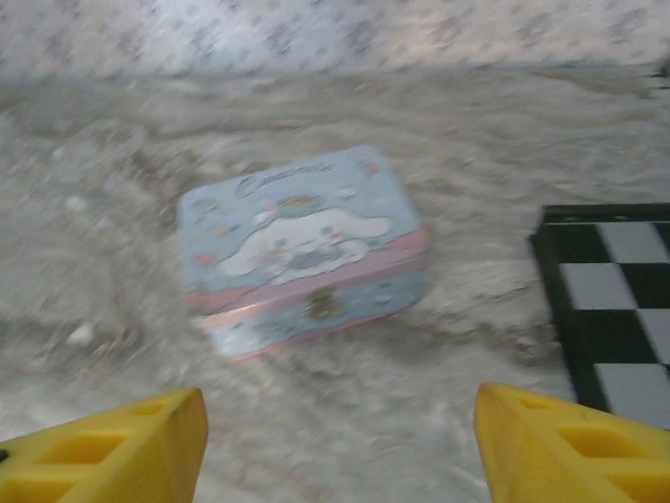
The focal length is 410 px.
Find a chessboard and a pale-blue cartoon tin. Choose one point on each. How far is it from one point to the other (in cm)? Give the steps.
Chessboard: pixel (601, 254), depth ≈ 31.1 cm
Pale-blue cartoon tin: pixel (306, 248), depth ≈ 29.4 cm
Offset across the image ≈ 22.5 cm
Depth offset = 31.1 − 29.4 = 1.7 cm
Total distance = √(offset across the image² + depth offset²) = √(22.5² + 1.7²) = 22.6 cm
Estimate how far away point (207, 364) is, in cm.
32.5
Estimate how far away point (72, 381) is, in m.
0.324
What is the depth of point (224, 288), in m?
0.278
